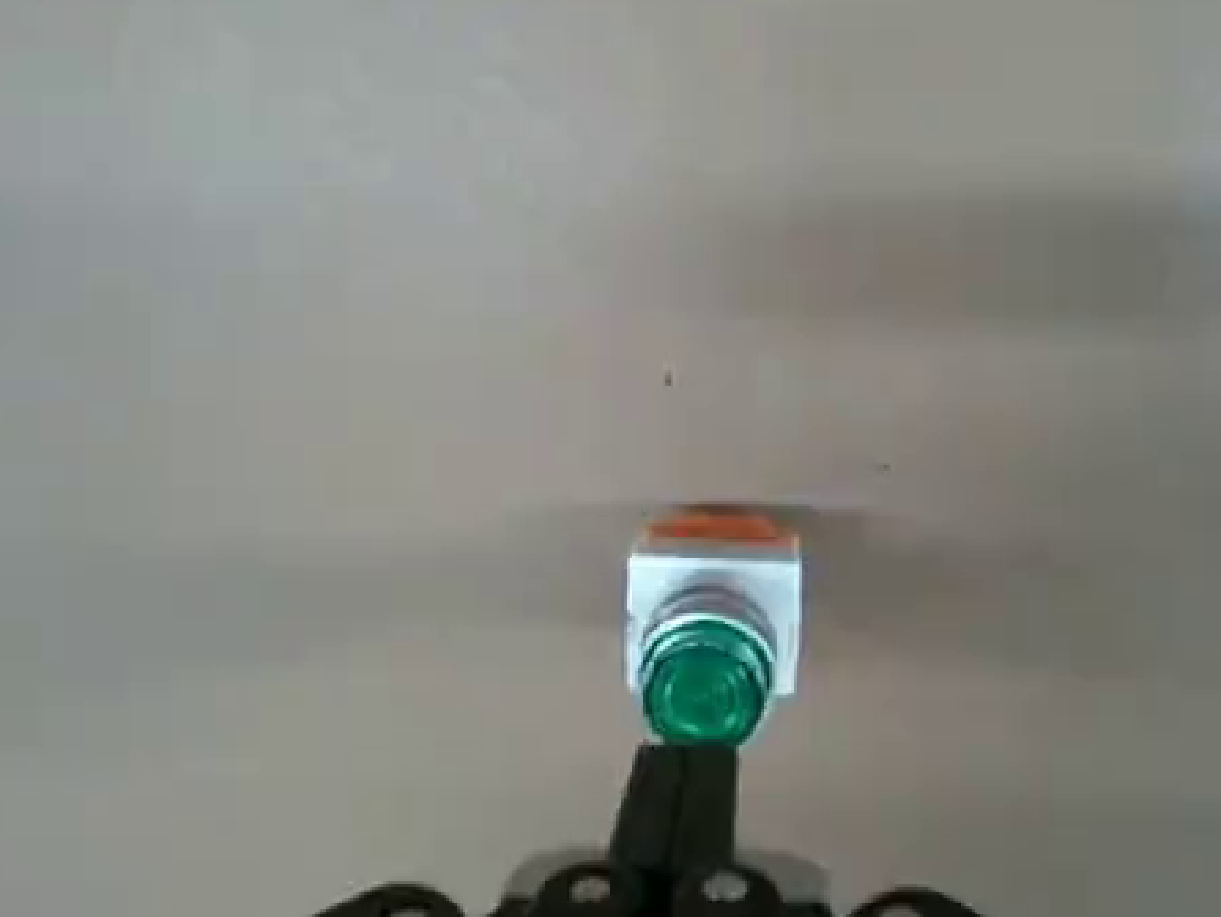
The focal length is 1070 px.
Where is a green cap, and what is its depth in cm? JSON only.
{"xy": [707, 663], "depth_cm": 19.9}
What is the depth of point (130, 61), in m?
0.240
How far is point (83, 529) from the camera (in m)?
0.267
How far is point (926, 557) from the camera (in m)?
0.265
